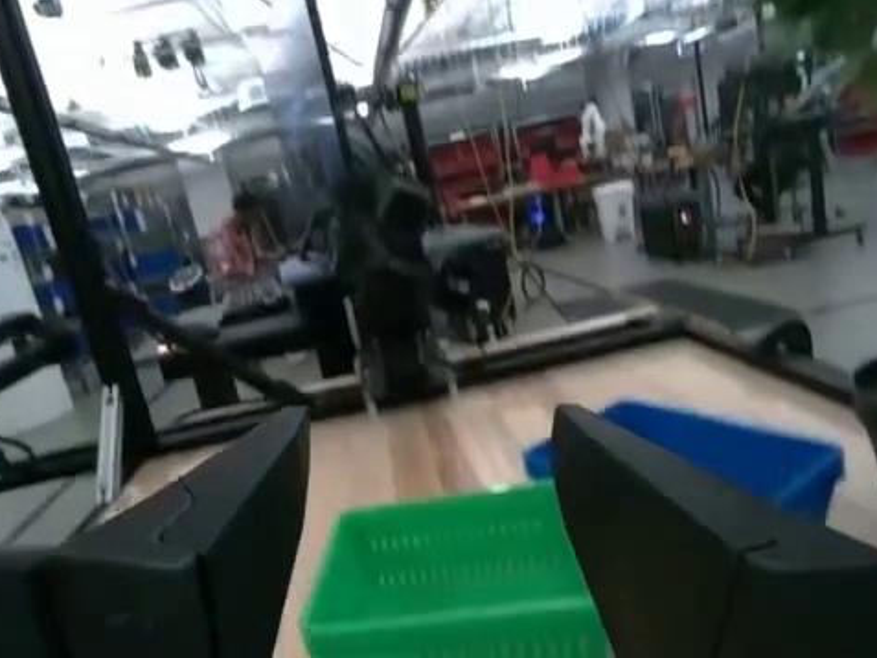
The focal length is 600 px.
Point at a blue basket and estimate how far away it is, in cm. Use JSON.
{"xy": [784, 465], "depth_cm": 35.8}
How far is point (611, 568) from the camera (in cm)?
8.4
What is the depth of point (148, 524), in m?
0.06
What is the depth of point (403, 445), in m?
0.63
